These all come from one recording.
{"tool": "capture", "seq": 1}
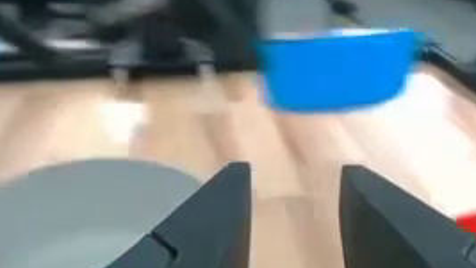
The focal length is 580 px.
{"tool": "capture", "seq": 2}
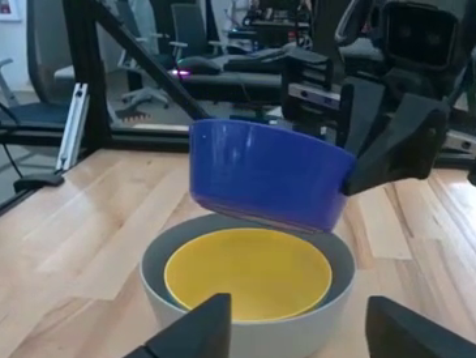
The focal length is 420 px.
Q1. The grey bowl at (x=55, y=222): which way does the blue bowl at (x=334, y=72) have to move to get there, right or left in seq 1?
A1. left

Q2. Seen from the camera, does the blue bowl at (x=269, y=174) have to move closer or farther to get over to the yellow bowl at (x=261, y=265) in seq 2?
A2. farther

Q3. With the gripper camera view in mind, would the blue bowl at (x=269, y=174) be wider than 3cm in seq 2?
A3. yep

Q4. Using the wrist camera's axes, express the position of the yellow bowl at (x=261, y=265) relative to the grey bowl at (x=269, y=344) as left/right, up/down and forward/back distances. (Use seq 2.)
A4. left: 0.6cm, up: 4.5cm and forward: 8.7cm

